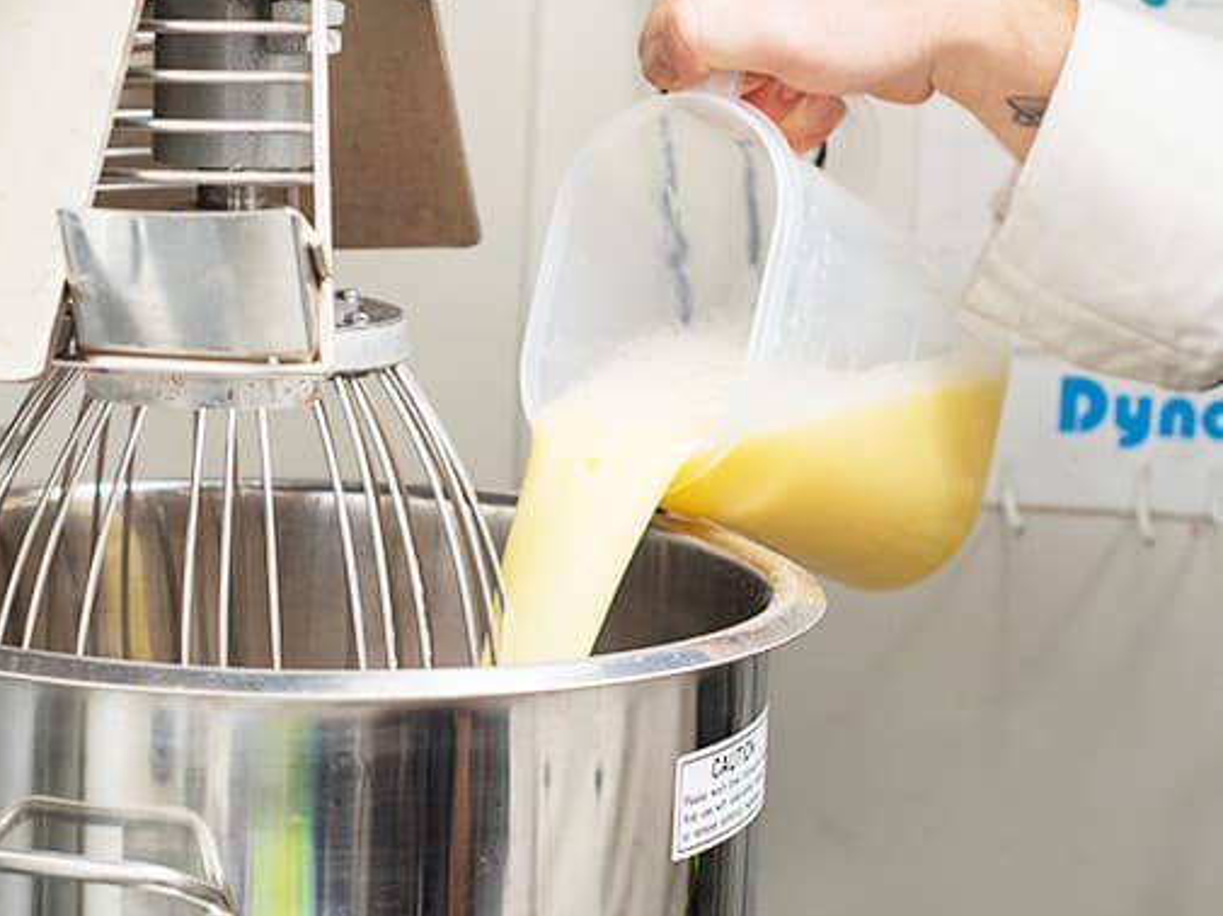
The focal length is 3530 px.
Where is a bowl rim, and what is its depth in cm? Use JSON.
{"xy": [233, 682], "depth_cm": 111.0}
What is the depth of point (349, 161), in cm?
139.8
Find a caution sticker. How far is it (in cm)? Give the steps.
Location: (718, 791)
Opposite edges: (676, 859), (766, 708)
Size in pixels = sqrt((766 - 676)^2 + (859 - 708)^2) = 176 px
Physical size ≈ 5.9 cm
Depth = focal length * physical size / size in pixels = 3530 * 5.9 / 176 = 118.3 cm
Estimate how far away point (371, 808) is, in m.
1.125
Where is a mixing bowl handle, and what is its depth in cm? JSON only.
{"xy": [122, 880], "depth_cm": 110.8}
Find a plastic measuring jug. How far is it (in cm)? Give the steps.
Location: (793, 325)
Opposite edges: (584, 151), (967, 534)
Size in pixels = sqrt((967 - 584)^2 + (534 - 151)^2) = 542 px
Physical size ≈ 21.5 cm
Depth = focal length * physical size / size in pixels = 3530 * 21.5 / 542 = 140.0 cm
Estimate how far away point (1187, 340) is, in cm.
152.6
